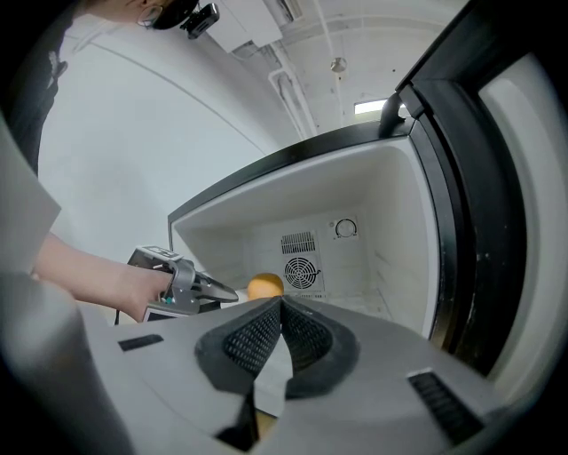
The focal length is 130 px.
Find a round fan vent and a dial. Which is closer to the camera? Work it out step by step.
Round fan vent: pixel (302, 272), depth ≈ 31.2 cm
Dial: pixel (345, 228), depth ≈ 26.9 cm
Compare the depths: 26.9 < 31.2
Closer to the camera: dial
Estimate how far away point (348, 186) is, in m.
0.144
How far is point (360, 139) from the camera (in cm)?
8.4
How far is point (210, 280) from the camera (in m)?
0.201
